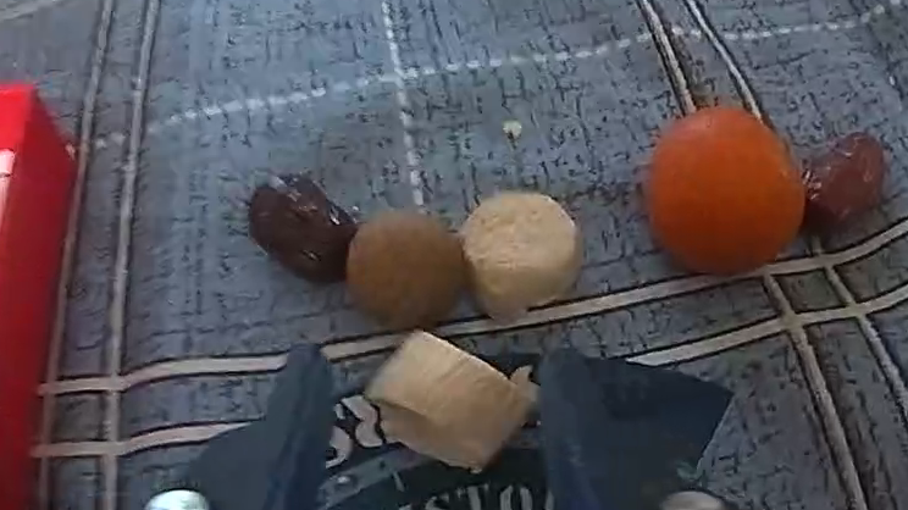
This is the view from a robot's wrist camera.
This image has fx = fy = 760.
Seen from the camera, does reaching the red date at x=845, y=178 from its left put the hand between the pale chunk and the red date at x=845, y=178? yes
Hit the dark date at x=299, y=227 sideways toward the farthest side edge of the frame. Which way is that, left or right? right
In a mirrored copy of the camera image, which side of the dark date at x=299, y=227 would the pale chunk appear on: left or right? left
If this photo were rotated a quarter turn clockwise, would the red date at x=845, y=178 end up below or above the brown round fruit at x=404, y=269? below
